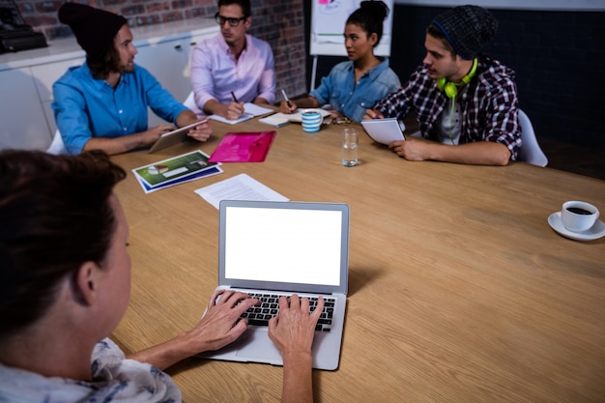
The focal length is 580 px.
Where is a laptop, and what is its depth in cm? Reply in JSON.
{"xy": [285, 270], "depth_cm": 144.4}
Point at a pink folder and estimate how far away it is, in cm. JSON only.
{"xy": [244, 147], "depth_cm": 226.9}
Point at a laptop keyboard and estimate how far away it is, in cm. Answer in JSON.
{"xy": [273, 308], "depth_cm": 139.8}
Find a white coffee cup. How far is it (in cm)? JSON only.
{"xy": [578, 215], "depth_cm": 154.1}
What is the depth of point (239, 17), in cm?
309.8
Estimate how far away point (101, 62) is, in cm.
237.9
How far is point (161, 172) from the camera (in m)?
2.100
